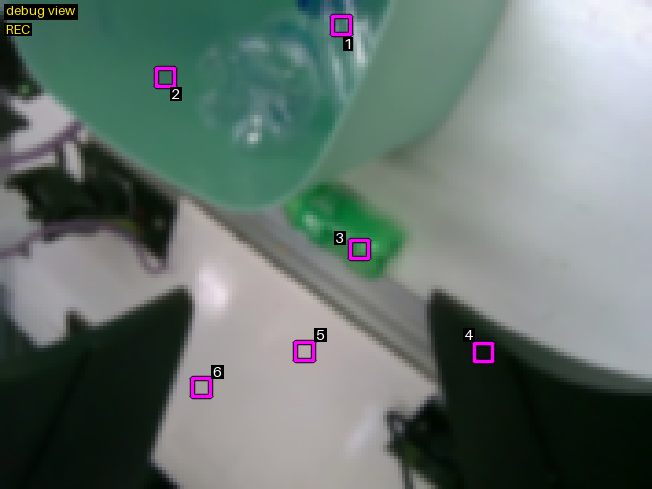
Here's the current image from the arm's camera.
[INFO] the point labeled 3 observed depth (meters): 0.385
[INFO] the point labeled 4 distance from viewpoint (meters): 0.097
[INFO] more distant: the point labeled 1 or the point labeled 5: point labeled 5
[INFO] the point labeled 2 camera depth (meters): 0.254
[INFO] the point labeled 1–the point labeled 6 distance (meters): 0.589
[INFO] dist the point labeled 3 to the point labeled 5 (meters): 0.202
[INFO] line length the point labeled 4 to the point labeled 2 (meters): 0.252
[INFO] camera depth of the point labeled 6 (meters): 0.662
